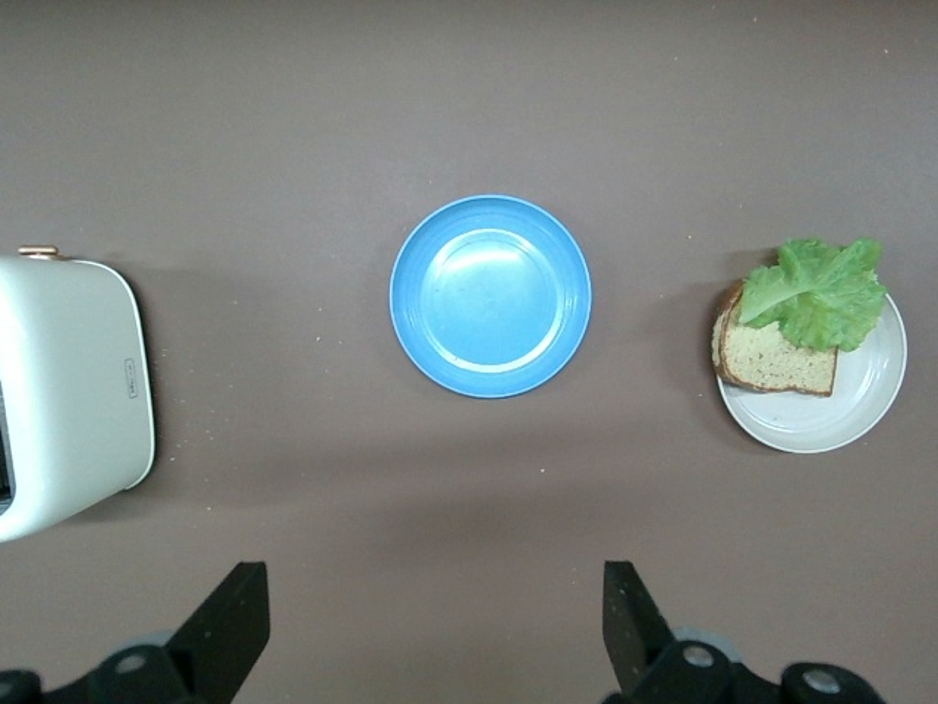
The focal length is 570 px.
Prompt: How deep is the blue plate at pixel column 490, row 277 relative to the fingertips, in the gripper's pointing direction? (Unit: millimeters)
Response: 422 millimeters

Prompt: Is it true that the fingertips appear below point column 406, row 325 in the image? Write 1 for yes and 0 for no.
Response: 1

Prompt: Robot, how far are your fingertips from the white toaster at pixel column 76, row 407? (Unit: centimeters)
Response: 43.0 centimeters

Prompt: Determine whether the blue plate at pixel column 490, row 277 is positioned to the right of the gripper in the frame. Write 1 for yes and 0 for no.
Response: 1

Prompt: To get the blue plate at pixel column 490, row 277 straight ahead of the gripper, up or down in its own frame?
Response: up

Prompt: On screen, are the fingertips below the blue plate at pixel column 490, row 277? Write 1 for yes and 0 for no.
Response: 1

